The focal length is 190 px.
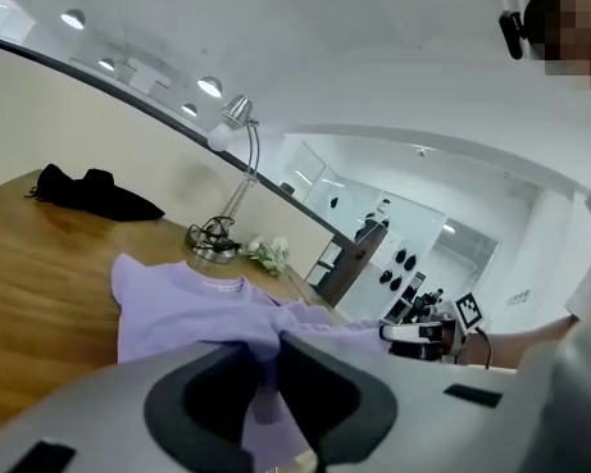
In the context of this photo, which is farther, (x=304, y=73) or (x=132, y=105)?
(x=304, y=73)

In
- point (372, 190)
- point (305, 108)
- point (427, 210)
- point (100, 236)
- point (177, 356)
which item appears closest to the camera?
point (177, 356)

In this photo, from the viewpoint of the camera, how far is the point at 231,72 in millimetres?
3046

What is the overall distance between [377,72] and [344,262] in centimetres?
233.7

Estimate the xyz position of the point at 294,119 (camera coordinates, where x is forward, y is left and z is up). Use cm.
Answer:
(271.2, -2.5, 178.1)

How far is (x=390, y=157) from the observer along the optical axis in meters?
3.62

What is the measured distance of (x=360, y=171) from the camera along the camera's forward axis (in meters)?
4.07

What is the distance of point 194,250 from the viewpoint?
0.46m

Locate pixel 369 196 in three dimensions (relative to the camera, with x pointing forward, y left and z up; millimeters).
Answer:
(3888, -1529, 805)

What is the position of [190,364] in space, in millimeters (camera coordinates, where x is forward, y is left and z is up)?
(62, 40, -52)

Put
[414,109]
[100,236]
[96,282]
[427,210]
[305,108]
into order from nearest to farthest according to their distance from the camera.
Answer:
[96,282], [100,236], [414,109], [305,108], [427,210]

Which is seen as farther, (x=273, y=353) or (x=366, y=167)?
(x=366, y=167)

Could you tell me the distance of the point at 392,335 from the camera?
28.6cm

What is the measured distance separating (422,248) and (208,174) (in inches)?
134.52

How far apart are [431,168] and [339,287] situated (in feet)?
9.83

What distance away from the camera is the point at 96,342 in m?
0.12

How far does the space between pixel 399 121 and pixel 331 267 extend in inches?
59.66

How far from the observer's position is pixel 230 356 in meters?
0.08

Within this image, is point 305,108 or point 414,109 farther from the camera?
point 305,108

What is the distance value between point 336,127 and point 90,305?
262.9 centimetres

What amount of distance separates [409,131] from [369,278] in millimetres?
2458

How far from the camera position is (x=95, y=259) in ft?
0.67

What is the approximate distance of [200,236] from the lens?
1.628ft
